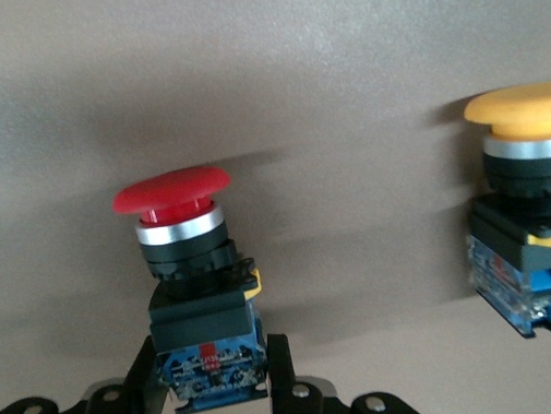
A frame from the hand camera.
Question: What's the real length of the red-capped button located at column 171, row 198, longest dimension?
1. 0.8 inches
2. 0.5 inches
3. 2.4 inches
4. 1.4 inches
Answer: 4.

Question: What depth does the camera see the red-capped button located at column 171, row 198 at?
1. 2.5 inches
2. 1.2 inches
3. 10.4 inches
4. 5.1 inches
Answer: 4.

